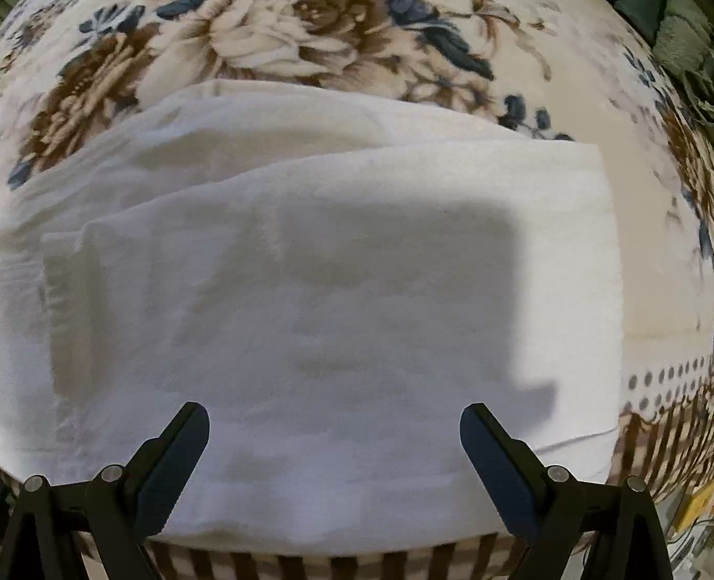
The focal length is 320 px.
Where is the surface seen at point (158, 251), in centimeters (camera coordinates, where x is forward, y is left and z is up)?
(16.6, 12.0, 2.6)

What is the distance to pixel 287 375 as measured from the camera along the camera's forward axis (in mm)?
163

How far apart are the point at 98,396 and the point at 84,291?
7.4 centimetres

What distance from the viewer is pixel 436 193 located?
0.559 feet

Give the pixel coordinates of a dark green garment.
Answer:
(698,63)

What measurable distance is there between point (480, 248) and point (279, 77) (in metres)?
0.188

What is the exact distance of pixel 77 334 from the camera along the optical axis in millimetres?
157

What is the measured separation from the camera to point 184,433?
0.083 m

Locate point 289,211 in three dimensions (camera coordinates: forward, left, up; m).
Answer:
(0.167, 0.036, 0.043)

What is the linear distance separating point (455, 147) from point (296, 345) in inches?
5.76

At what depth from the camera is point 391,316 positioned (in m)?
0.167

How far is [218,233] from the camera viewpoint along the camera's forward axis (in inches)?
6.57

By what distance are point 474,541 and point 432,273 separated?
0.204 metres

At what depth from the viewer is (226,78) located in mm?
194

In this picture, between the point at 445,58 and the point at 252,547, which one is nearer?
the point at 252,547

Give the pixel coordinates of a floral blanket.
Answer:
[295, 22]

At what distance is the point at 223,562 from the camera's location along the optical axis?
0.155 metres

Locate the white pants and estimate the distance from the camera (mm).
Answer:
(315,296), 166 mm
